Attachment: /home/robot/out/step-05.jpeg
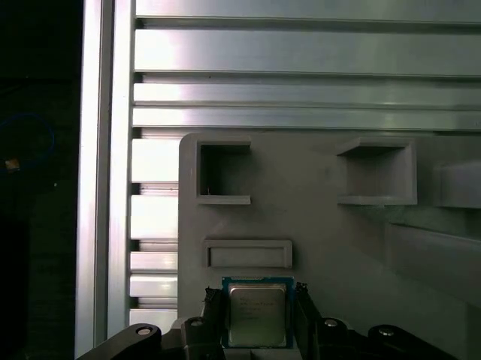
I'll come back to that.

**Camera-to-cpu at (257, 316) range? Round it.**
0.14 m

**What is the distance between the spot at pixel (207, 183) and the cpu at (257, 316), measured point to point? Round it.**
0.08 m

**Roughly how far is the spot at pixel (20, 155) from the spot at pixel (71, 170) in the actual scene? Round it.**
0.20 m

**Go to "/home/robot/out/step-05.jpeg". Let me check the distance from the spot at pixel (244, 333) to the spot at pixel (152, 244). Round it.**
0.10 m

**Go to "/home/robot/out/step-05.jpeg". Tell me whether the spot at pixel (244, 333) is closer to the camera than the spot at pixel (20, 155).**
yes

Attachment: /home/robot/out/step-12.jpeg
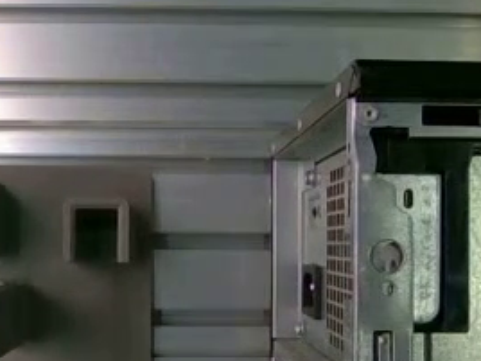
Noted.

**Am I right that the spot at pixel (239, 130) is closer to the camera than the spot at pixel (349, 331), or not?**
no

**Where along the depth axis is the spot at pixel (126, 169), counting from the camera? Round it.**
0.37 m

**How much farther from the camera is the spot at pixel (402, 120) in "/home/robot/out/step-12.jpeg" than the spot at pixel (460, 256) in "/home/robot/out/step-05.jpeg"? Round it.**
0.08 m

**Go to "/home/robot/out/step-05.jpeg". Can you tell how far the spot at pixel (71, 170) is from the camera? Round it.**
1.07 m

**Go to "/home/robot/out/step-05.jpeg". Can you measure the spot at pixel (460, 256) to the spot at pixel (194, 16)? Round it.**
0.22 m

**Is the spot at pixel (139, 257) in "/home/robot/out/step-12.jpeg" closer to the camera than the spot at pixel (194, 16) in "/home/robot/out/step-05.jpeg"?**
no

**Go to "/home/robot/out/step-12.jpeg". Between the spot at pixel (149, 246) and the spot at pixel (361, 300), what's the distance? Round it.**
0.18 m

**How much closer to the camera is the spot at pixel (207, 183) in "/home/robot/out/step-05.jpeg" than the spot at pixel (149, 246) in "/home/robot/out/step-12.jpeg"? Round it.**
0.18 m

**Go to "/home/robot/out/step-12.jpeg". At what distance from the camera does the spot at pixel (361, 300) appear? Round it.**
0.20 m

